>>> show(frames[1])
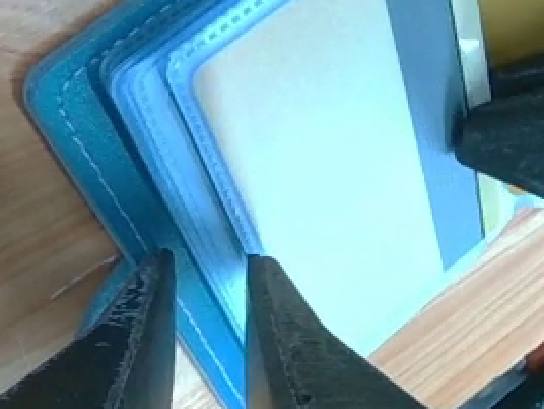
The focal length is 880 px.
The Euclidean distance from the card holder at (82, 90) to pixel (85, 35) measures 0.3 in.
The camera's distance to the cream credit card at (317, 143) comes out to 5.9 in.
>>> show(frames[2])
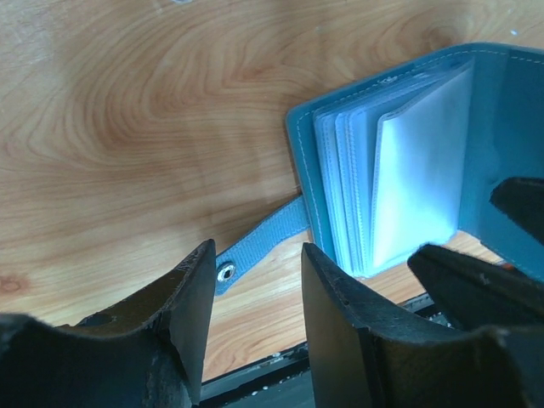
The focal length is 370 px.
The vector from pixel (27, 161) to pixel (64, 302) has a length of 2.6 in.
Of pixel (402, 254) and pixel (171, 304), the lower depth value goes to pixel (171, 304).
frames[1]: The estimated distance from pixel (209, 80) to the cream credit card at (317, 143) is 1.1 in.
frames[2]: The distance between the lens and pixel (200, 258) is 4.7 in.
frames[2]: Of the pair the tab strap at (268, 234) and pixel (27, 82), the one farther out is the tab strap at (268, 234).
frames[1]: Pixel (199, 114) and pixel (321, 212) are 1.5 in apart.
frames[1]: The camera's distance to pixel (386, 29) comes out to 5.7 in.
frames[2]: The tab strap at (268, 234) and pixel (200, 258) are 2.3 in apart.
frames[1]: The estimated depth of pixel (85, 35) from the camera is 4.9 in.
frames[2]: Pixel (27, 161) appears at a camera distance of 4.8 in.
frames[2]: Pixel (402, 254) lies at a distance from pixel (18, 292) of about 7.0 in.
